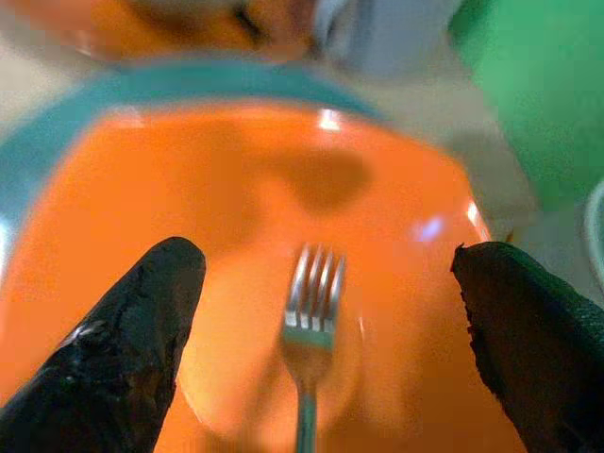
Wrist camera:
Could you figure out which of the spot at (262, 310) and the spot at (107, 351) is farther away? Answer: The spot at (262, 310)
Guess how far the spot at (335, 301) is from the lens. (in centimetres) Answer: Roughly 18.2 cm
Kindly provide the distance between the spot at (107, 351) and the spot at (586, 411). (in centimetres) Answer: Roughly 7.6 cm
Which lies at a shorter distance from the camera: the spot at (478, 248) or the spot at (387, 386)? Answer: The spot at (478, 248)
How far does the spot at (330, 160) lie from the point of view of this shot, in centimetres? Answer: Roughly 16.5 cm
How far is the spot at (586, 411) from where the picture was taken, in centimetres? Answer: Roughly 6.0 cm
